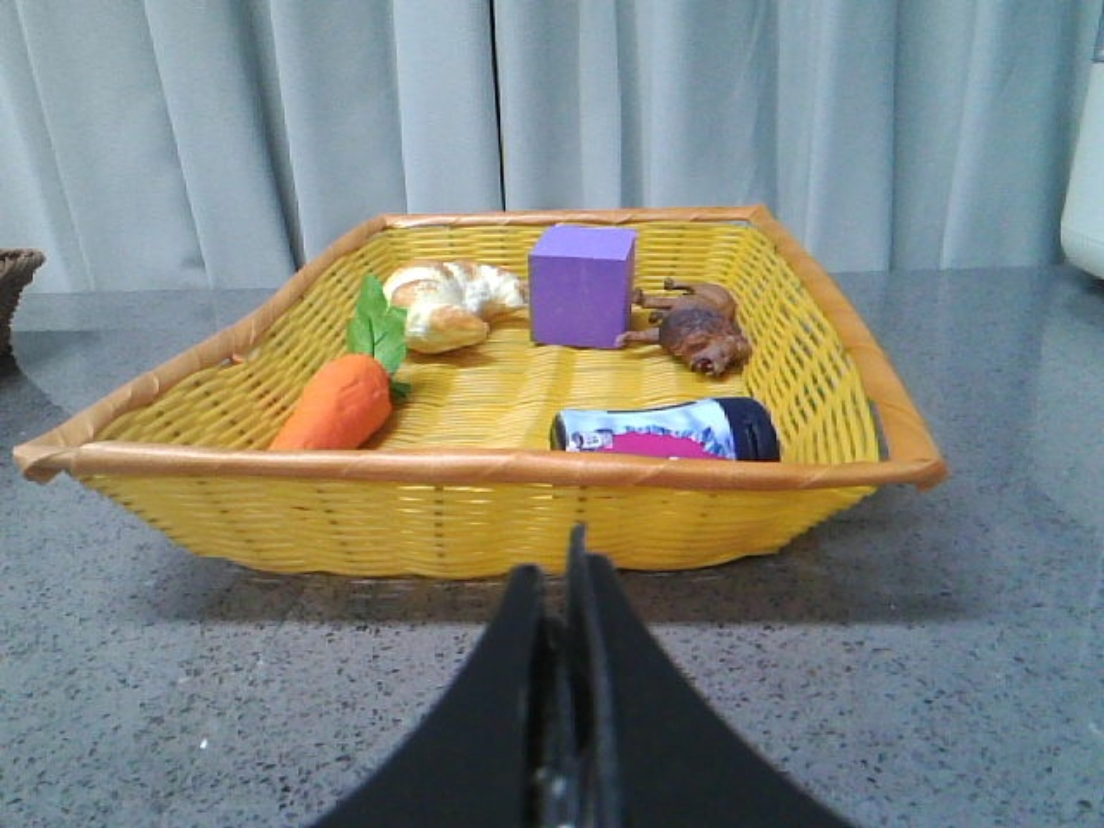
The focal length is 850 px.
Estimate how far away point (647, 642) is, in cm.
8.9
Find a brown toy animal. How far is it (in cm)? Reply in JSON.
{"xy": [699, 332], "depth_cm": 47.2}
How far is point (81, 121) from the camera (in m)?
0.75
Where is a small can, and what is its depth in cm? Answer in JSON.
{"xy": [715, 426], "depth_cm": 30.3}
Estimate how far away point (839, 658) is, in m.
0.26
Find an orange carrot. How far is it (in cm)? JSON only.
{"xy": [342, 406], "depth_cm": 38.9}
